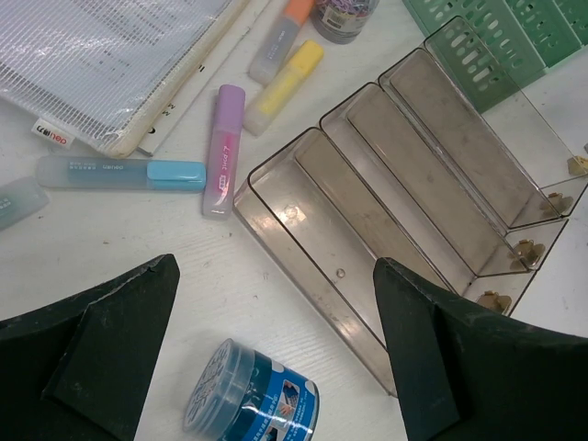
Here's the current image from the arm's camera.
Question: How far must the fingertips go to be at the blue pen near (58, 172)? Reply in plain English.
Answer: Distance is 20.9 centimeters.

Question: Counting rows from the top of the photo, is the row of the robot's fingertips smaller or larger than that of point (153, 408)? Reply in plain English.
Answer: The row number is smaller for the robot's fingertips.

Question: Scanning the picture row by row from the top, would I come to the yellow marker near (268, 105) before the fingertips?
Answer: Yes.

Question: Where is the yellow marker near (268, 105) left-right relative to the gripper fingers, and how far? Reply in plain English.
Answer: Should be 1.3 centimeters to the left.

